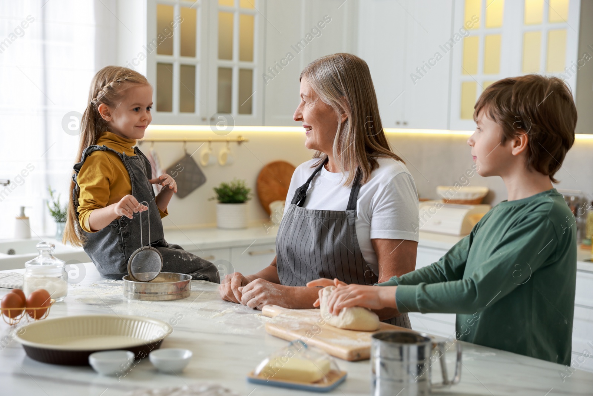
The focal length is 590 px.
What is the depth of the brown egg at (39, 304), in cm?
117.0
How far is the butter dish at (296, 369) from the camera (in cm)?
91.9
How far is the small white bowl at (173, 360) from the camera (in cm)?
94.2
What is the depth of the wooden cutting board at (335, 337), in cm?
112.2
